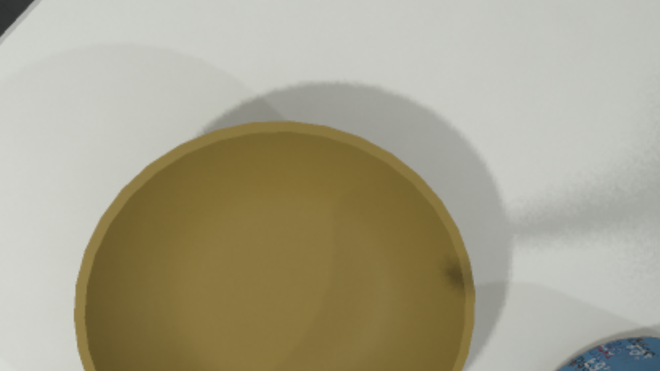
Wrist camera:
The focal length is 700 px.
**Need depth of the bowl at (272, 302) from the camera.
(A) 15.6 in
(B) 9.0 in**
(B) 9.0 in

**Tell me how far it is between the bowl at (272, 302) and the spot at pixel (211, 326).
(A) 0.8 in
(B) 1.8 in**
(A) 0.8 in

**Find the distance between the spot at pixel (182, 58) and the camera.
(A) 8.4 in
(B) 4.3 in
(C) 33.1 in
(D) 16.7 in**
(A) 8.4 in

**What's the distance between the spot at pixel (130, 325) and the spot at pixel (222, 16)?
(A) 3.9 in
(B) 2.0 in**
(A) 3.9 in

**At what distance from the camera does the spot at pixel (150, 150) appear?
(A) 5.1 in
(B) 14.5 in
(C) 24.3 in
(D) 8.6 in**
(D) 8.6 in

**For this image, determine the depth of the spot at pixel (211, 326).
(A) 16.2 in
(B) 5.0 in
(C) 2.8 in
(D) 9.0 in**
(D) 9.0 in

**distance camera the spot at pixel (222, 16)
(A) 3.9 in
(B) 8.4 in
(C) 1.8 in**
(B) 8.4 in

